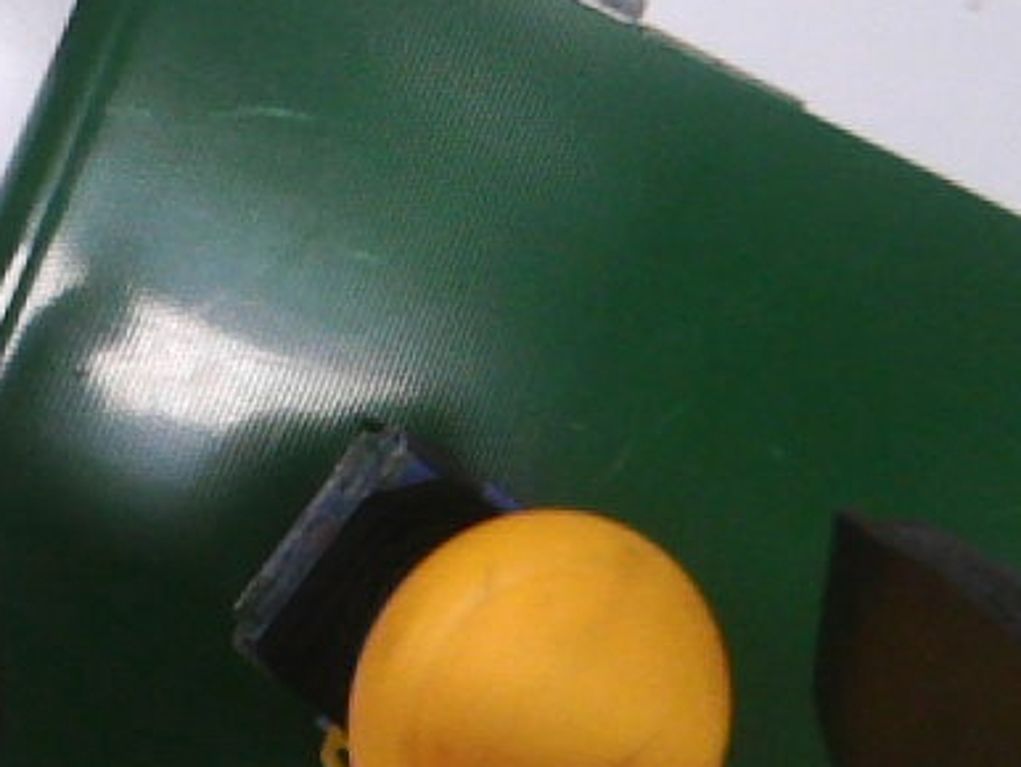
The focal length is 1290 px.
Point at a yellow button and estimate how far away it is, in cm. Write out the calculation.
Pixel: (540, 699)
Opposite edges: (350, 715), (728, 715)
Size in the image = 728 - 350 = 378 px
Real size ≈ 3.9 cm
Distance from the camera = focal length × real size / size in the image = 1290 × 3.9 / 378 = 13.3 cm
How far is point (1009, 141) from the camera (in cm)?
30.3
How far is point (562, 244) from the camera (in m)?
0.201
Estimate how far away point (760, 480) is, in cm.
21.0
